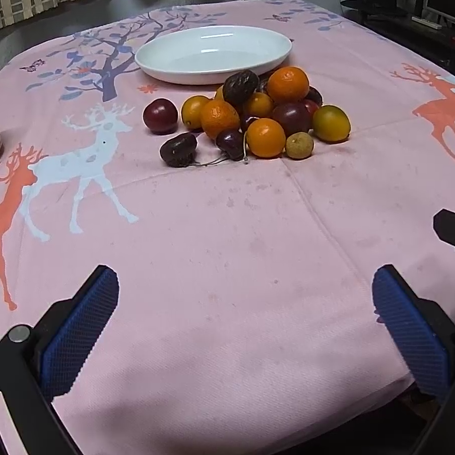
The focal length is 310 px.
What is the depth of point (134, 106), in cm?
38.7
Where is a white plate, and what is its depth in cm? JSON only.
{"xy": [194, 56], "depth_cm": 50.6}
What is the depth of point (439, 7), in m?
1.202
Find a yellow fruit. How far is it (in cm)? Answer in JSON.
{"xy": [331, 124], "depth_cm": 30.3}
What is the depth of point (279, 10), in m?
0.755
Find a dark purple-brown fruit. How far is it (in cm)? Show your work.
Position in the image: (160, 115)
Opposite edges: (160, 98), (160, 134)
Size in the image = 134 - 98 = 36 px
True size ~ 4.0 cm
Depth = focal length * true size / size in the image = 310 * 4.0 / 36 = 34.4 cm
